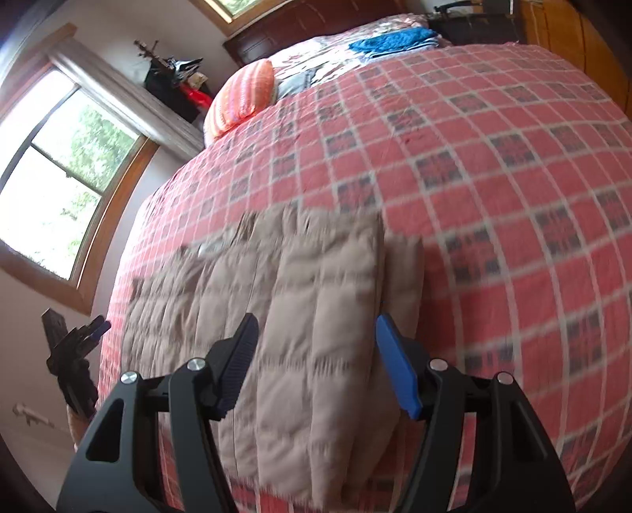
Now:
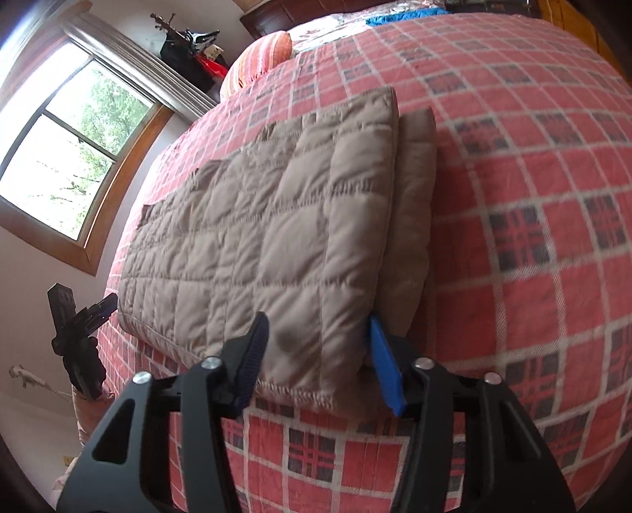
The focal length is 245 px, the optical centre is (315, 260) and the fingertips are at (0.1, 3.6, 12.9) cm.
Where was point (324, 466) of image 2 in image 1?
out of view
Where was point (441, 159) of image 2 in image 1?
[428, 290]
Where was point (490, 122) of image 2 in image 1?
[485, 235]
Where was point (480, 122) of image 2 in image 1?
[473, 235]
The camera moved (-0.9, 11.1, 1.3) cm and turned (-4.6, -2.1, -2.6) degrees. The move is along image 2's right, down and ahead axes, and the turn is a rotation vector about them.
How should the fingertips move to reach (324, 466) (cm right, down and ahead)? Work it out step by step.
Match in image 1: out of view, so can't triangulate
Depth ~ 14.7 cm
Right of the camera ~ 0.8 cm
Down from the camera ~ 16.8 cm
From the fingertips = (right, down, depth) - fingertips = (0.8, 16.8, 14.7) - (0.1, 3.6, 12.9) = (0.7, 13.2, 1.8) cm
If I closed now, would that point be between the fingertips? no
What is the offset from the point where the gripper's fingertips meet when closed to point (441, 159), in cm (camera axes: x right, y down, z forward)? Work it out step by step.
Match in image 1: (428, 290)
Lens distortion: too large to triangulate
Depth ~ 19.3 cm
Right of the camera ~ 11.9 cm
Down from the camera ~ -9.6 cm
From the fingertips = (right, down, depth) - fingertips = (11.9, -9.6, 19.3) - (0.1, 3.6, 12.9) = (11.8, -13.2, 6.4) cm
If I closed now, would that point be between the fingertips? no
